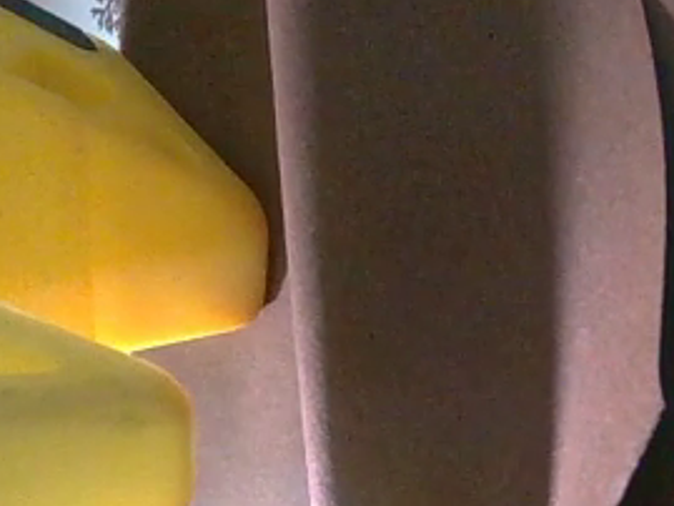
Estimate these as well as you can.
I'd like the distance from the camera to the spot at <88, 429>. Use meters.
Somewhere near 0.07 meters.
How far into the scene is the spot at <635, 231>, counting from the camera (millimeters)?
Close to 73 millimeters.
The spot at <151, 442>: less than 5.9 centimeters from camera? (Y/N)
N
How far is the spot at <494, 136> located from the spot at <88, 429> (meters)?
It comes to 0.04 meters.
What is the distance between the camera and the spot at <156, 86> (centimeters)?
Around 13 centimeters.
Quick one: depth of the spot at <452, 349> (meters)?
Roughly 0.09 meters.
